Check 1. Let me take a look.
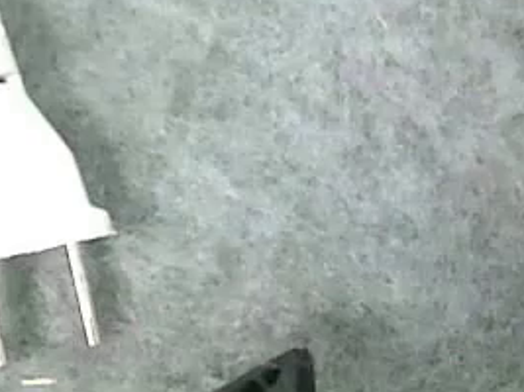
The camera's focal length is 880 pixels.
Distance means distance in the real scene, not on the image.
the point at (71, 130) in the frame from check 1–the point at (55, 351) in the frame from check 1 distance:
3.4cm
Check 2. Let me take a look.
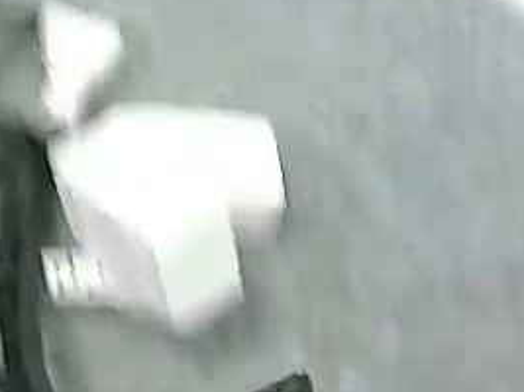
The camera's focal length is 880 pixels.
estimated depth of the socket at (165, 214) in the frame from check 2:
25.1cm
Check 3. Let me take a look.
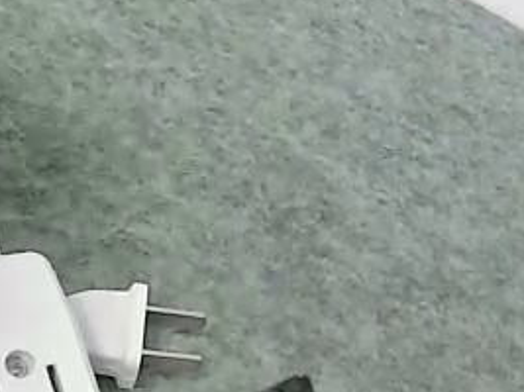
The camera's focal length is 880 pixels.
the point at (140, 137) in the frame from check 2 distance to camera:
27.3cm
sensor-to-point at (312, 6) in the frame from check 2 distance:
38.4cm
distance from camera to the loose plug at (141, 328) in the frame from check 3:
22.3cm
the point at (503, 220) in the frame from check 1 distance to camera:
14.7cm
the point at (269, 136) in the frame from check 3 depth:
31.1cm
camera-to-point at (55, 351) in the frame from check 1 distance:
13.8cm
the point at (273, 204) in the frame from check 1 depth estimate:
14.5cm
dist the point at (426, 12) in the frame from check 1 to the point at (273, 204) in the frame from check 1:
4.4cm
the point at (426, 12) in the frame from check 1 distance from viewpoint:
15.4cm
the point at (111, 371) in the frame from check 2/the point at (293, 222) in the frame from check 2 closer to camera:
the point at (111, 371) in the frame from check 2
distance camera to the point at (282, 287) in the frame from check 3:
26.5cm
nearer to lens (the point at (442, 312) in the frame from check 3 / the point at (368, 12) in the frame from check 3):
the point at (442, 312) in the frame from check 3
